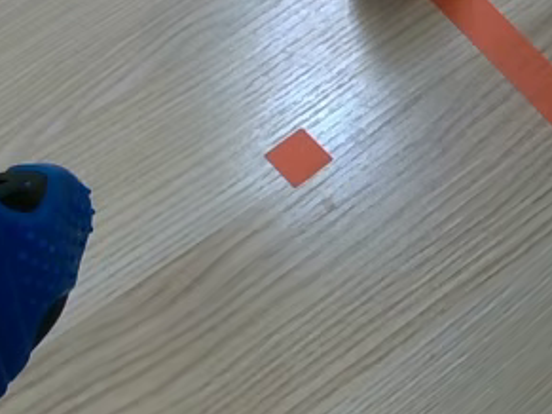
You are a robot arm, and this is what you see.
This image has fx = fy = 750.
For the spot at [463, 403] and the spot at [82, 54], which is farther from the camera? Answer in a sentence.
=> I'd go with the spot at [82, 54].
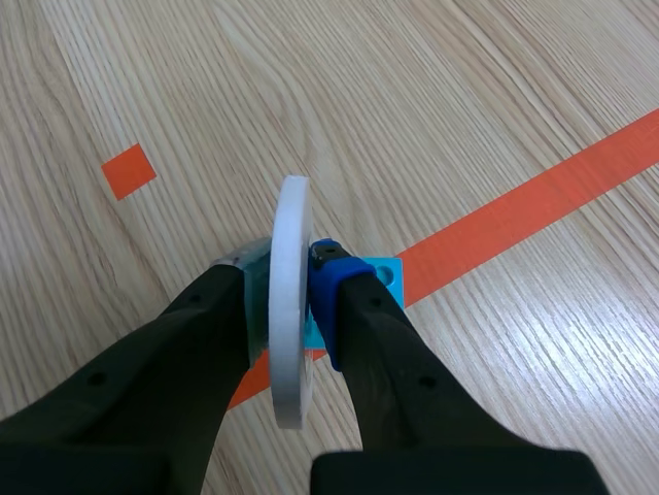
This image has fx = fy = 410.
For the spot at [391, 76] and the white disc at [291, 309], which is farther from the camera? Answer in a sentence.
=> I'd go with the spot at [391, 76].
